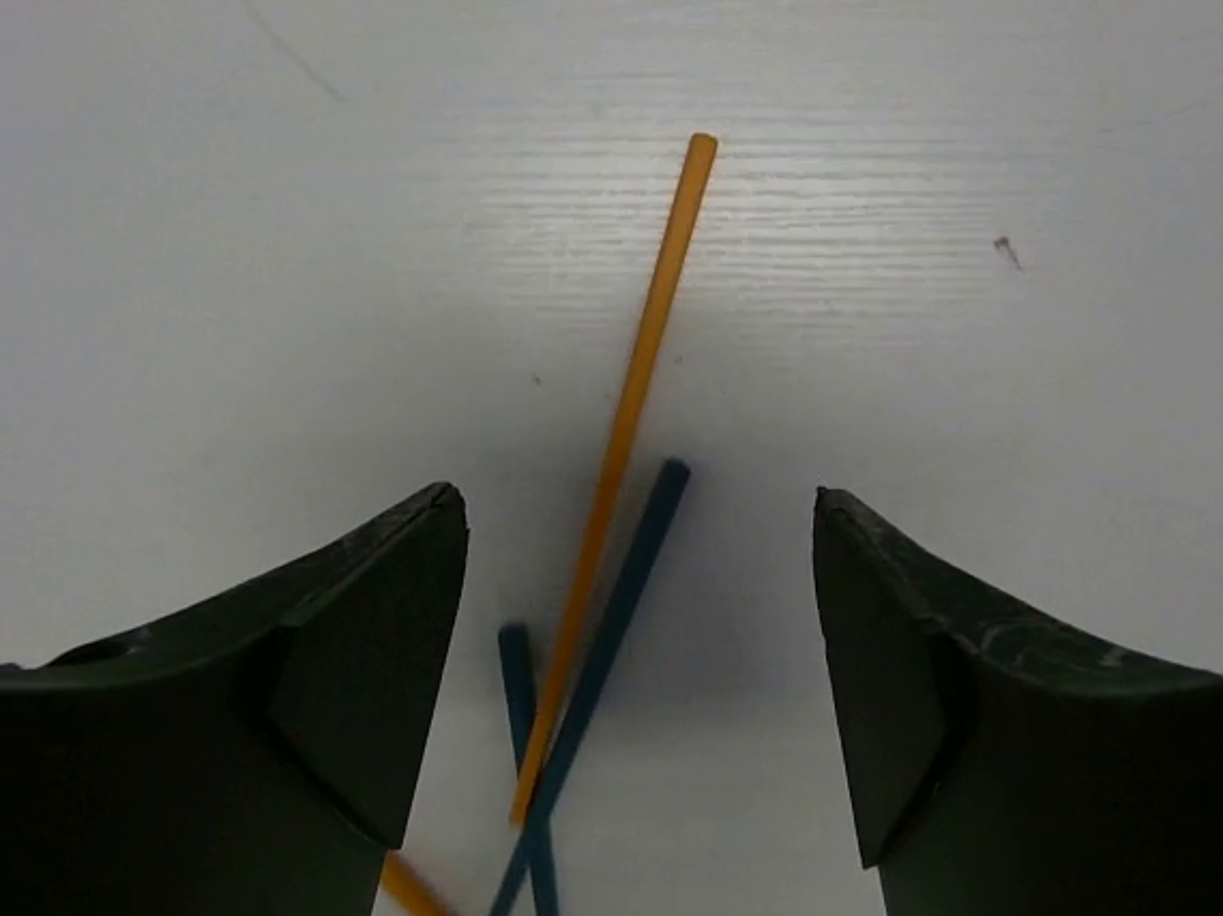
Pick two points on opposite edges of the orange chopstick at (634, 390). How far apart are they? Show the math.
Actual span ≈ 19.5 cm
Endpoints: (514, 822), (705, 136)
Span in the image = √((705 − 514)² + (822 − 136)²) = 712 px
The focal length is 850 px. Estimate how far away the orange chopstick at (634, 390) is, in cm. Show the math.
Depth = focal length × actual span / span in the image = 850 × 19.5 / 712 = 23.3 cm
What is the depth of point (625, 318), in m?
0.220
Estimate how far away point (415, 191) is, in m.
0.217
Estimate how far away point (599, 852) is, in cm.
24.0
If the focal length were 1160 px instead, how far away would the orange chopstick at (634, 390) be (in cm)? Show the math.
Depth = focal length × actual span / span in the image = 1160 × 19.5 / 712 = 31.8 cm
